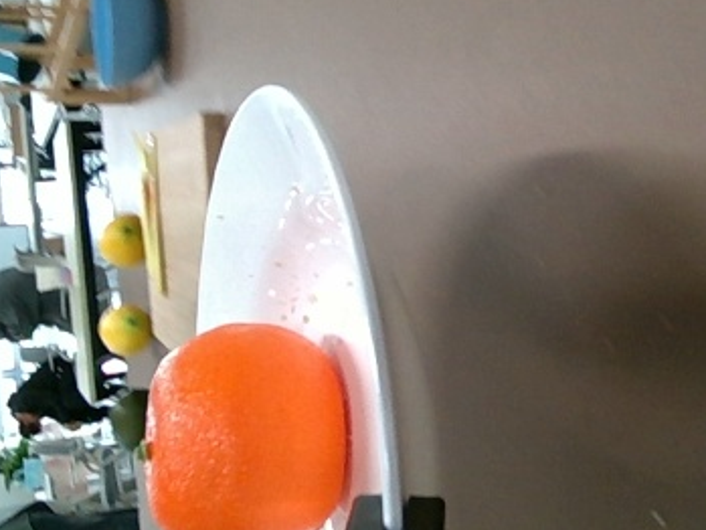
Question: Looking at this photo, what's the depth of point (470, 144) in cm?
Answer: 31.1

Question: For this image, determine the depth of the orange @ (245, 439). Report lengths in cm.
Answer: 20.8

